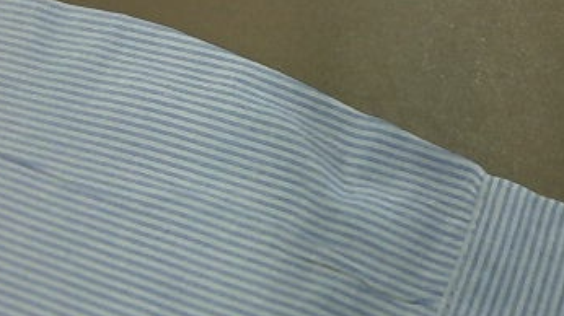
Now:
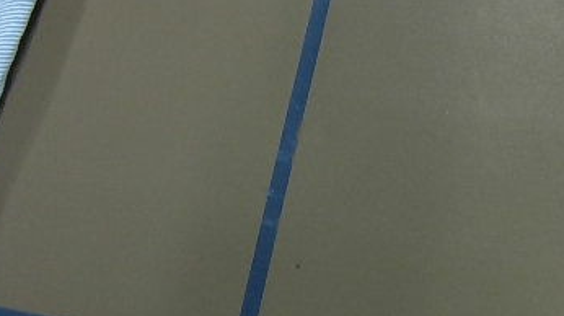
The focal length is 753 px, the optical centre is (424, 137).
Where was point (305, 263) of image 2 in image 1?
out of view
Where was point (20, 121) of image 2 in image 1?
out of view
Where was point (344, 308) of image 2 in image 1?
out of view
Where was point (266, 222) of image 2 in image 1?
out of view
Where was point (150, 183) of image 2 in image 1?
out of view
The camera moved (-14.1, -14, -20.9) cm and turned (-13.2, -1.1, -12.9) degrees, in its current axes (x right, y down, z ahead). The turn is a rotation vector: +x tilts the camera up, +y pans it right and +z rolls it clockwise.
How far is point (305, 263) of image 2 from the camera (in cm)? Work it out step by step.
Same point in image 1: out of view, so can't triangulate
Estimated depth ≈ 42.0 cm
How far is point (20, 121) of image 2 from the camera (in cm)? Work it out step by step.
Same point in image 1: out of view, so can't triangulate
Estimated depth ≈ 44.3 cm
